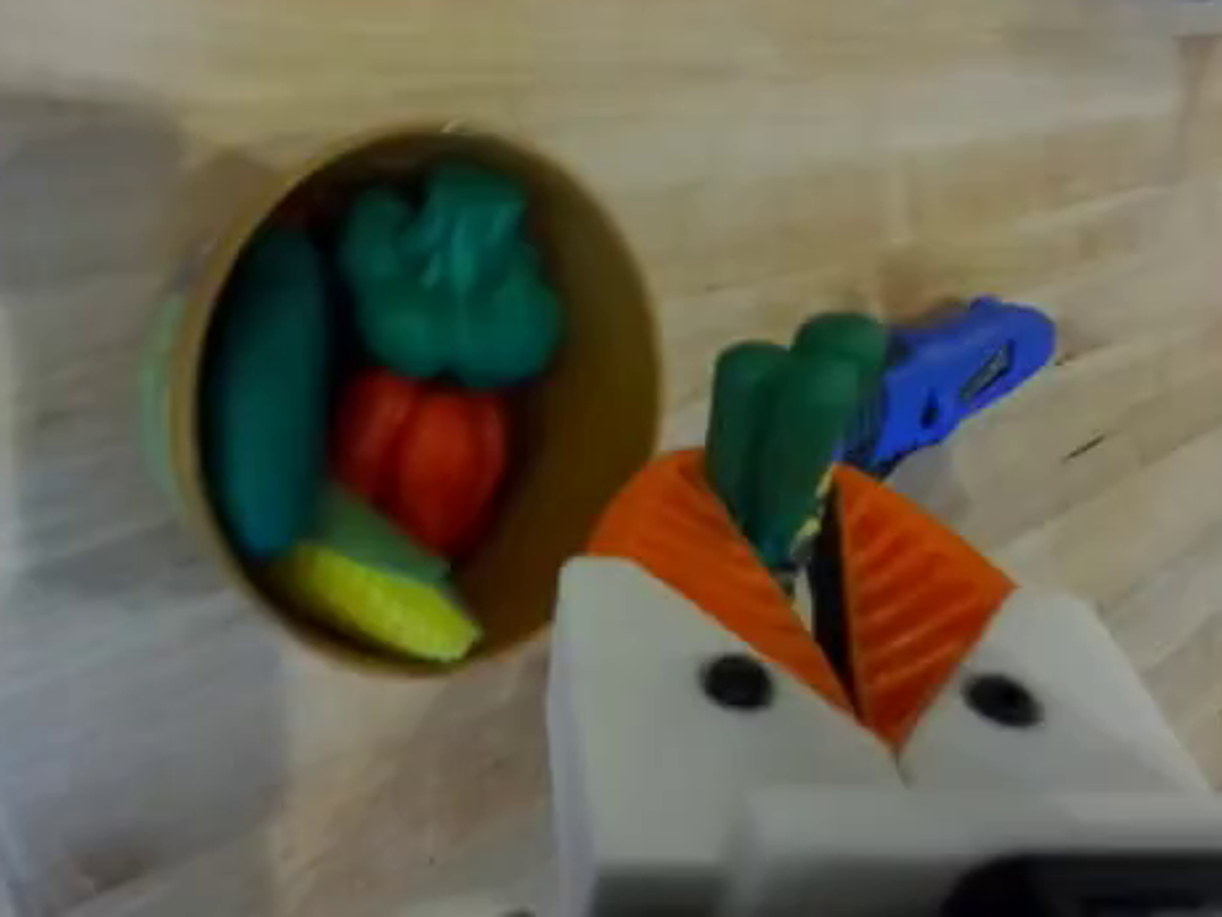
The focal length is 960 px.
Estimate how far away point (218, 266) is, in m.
0.208
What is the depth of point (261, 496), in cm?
22.6
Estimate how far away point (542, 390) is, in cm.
31.6
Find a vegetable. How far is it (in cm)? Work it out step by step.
Location: (457, 306)
Edges: (422, 199), (480, 389)
Size in the image = sqrt((480 - 422)^2 + (389 - 199)^2) = 199 px
True size: about 5.3 cm
Distance from the camera = focal length * true size / size in the image = 960 * 5.3 / 199 = 25.6 cm
